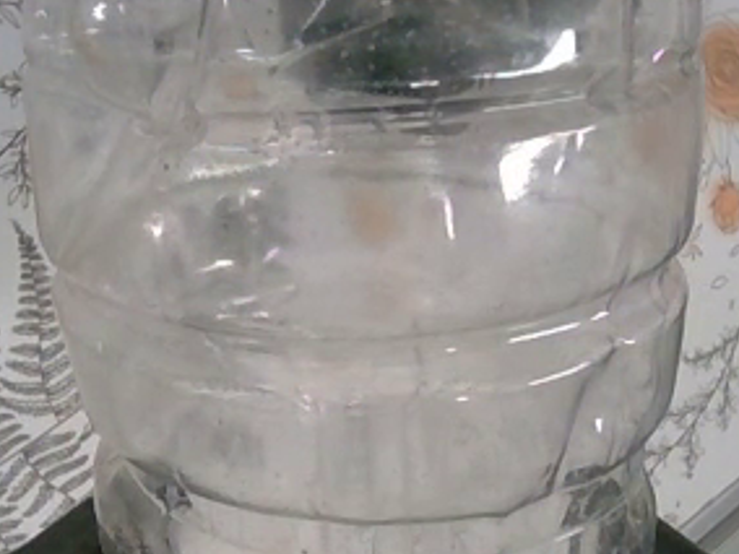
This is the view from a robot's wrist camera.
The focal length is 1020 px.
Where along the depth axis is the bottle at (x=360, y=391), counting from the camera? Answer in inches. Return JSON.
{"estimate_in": 4}
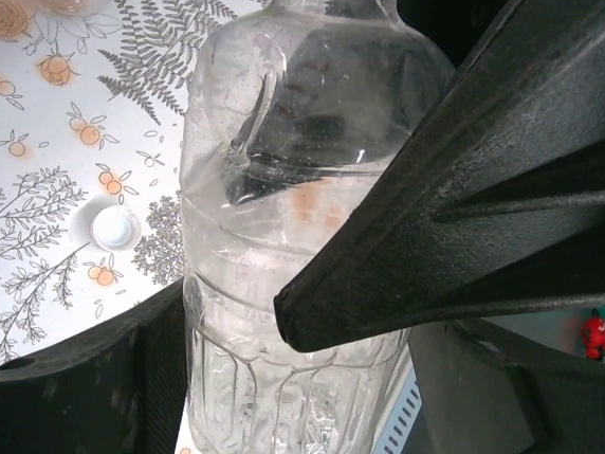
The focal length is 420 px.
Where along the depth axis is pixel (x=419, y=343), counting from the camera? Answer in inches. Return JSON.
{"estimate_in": 5}
